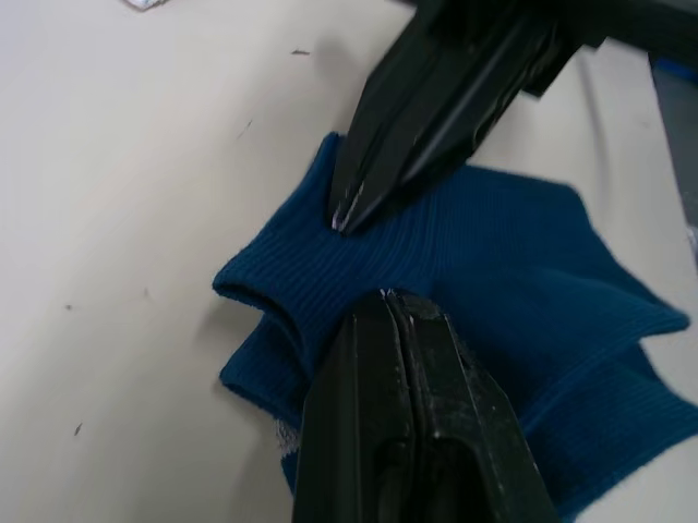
Question: Estimate the real-world distance between the surface at 423,60 and the surface at 345,221. Measure in cm.
Answer: ~4.3cm

Question: Estimate the real-world distance between the surface at 492,332 and the surface at 325,366. Measure in cm.
Answer: ~4.3cm

Question: Estimate the real-world distance between the surface at 259,264 and the surface at 429,116. Measure in cm.
Answer: ~5.1cm

Question: what depth is the surface at 429,116 at
Measure in cm.
Answer: ~9.8cm

Question: Depth check: is the surface at 492,332 in front of the surface at 325,366 from the camera's point of view? Answer yes or no.
Answer: No

Question: please estimate depth for the surface at 423,60
Measure in cm.
Answer: ~10.3cm

